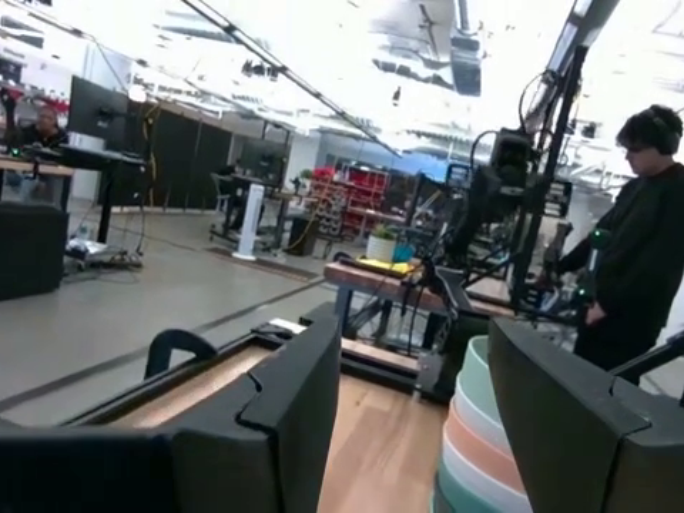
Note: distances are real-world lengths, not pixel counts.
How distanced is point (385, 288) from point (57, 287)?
2.823 meters

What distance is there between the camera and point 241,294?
442.8cm

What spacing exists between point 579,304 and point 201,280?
3.680 m

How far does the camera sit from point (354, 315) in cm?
222.9

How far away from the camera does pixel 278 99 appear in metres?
5.883

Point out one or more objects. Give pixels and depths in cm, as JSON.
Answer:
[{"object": "person", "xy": [641, 244], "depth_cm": 154.1}]

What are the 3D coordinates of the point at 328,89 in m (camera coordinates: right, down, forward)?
(-0.158, -2.073, 5.765)

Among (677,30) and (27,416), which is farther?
(677,30)

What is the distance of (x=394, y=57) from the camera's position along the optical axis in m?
5.487

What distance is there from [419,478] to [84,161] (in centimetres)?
401.7

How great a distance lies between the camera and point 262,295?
4516 millimetres

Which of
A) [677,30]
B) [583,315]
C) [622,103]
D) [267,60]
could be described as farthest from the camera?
[267,60]

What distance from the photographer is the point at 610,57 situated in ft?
14.079

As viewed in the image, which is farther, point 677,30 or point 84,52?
point 84,52

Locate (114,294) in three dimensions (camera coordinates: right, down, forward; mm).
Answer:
(-1760, 296, 3732)

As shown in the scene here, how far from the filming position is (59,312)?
3.168 meters

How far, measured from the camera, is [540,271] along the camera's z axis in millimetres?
1992

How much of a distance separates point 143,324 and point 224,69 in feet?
12.455
